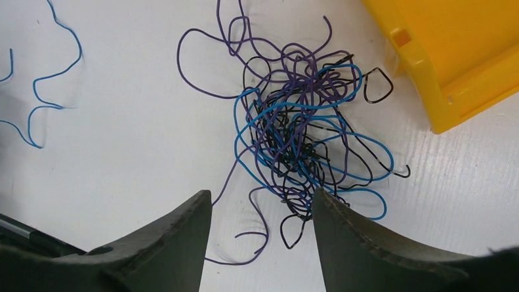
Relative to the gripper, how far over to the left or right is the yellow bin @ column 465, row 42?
right 14.2 centimeters
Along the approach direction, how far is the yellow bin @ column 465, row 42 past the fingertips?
approx. 10.7 centimeters
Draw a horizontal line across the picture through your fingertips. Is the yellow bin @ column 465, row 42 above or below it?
above
